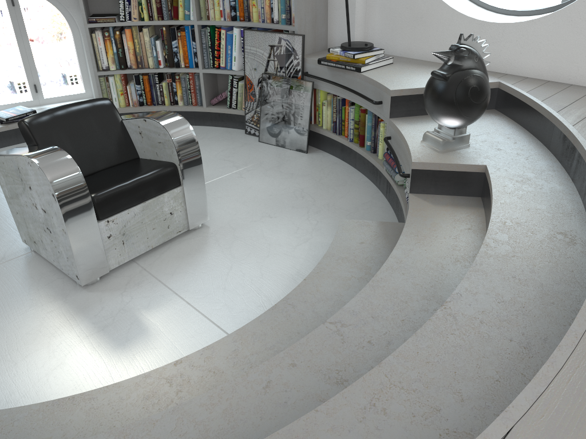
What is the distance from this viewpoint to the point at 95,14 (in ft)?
14.1

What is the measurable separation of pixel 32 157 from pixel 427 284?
1.79m

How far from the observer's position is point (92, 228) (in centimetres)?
241

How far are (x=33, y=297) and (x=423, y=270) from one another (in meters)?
1.83

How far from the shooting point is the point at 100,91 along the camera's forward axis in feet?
14.5

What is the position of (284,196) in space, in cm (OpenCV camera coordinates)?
(-5, -5, 332)

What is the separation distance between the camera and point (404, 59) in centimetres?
367

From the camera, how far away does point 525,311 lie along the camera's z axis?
149cm

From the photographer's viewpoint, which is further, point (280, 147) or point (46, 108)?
point (46, 108)

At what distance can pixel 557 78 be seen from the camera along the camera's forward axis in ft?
9.95

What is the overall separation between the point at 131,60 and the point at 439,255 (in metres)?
3.36

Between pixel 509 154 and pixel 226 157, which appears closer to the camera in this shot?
pixel 509 154

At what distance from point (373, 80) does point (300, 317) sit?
5.82 ft

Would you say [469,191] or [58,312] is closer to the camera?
[58,312]

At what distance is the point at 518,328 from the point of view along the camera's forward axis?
4.69 feet

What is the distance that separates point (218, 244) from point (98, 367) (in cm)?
97

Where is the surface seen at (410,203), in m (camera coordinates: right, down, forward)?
(0.57, 0.00, 2.46)

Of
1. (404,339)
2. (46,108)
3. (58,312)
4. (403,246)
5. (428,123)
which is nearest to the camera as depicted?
(404,339)

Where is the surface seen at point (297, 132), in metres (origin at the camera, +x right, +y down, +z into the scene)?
(0.03, -0.56, 3.95)

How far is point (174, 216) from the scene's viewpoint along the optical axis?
2.79 m

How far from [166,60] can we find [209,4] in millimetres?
628

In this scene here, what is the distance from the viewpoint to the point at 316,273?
2269 mm

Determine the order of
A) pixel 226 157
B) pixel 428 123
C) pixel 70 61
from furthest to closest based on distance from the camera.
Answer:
pixel 70 61 → pixel 226 157 → pixel 428 123
